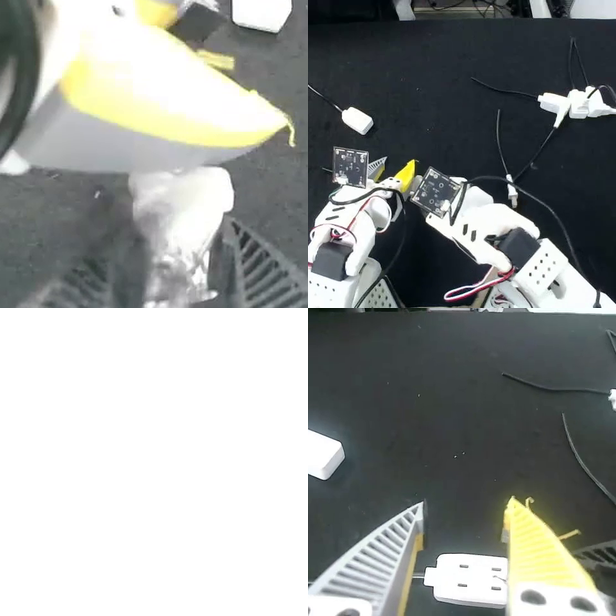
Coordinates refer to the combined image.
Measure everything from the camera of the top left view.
### How far is pixel (54, 208) away from the small pale two-prong plug at (178, 235) (millimeters)?
118

### I'm trying to tell which is farther from the camera, pixel (171, 9) or the small pale two-prong plug at (178, 235).
pixel (171, 9)

### Pixel (117, 133) — depth (millimeters)?
89

### Along the viewing direction, how far away is pixel (224, 31) (millimeters)?
276

### From the camera, how far is pixel (23, 231) (millimeters)?
213

### Determine whether pixel (283, 186) is positioned at a distance of less than 300 millimeters from the camera.
yes

